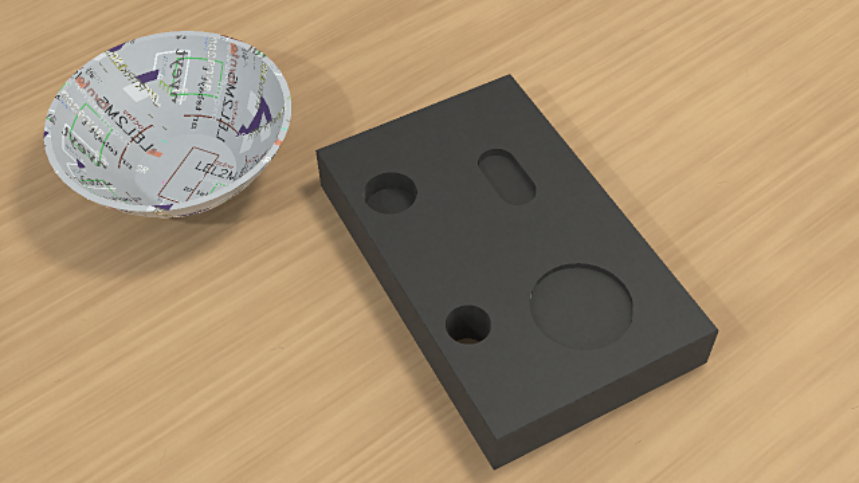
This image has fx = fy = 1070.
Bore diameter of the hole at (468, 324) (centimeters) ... 2.0
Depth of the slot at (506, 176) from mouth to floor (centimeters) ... 0.5
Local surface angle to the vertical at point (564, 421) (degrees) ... 0
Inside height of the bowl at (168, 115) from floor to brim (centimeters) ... 4.1
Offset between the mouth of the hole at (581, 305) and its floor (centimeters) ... 0.4
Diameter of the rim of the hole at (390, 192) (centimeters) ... 2.5
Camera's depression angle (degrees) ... 53
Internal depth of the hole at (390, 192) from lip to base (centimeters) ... 1.2
